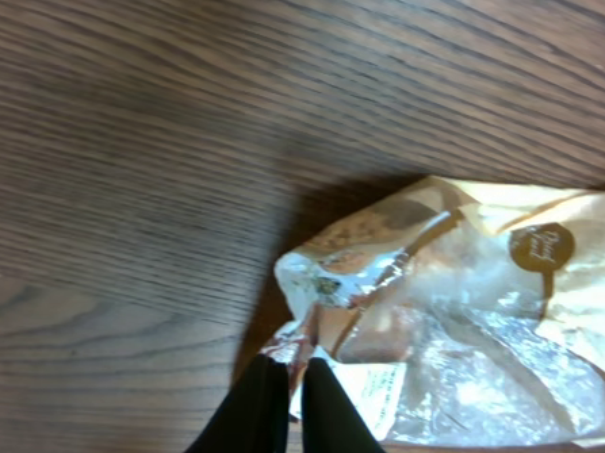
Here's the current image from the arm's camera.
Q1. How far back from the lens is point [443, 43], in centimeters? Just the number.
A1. 15.4

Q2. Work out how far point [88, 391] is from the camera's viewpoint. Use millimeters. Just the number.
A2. 206

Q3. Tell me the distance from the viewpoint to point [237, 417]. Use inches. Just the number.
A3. 2.6

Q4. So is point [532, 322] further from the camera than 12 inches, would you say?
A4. no

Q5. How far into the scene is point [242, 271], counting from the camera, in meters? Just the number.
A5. 0.185

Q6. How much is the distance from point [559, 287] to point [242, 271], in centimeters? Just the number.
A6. 12.4

